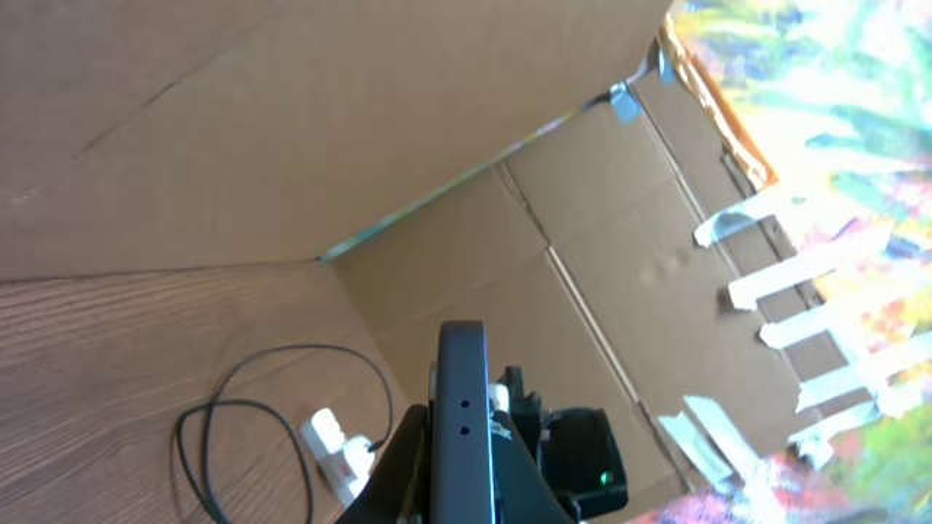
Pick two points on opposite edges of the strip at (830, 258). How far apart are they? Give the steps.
Physical size: about 31.3 cm
Edges: (733, 300), (888, 233)
Size in the image = sqrt((888 - 733)^2 + (300 - 233)^2) = 169 px
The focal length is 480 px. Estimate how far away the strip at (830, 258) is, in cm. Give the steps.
Distance from the camera = focal length * physical size / size in the image = 480 * 31.3 / 169 = 88.9 cm
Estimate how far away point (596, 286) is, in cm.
98.6
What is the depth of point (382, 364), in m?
1.024
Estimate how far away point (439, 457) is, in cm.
7.3
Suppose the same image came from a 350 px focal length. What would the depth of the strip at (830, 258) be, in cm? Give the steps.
Distance from the camera = focal length * physical size / size in the image = 350 * 31.3 / 169 = 64.8 cm
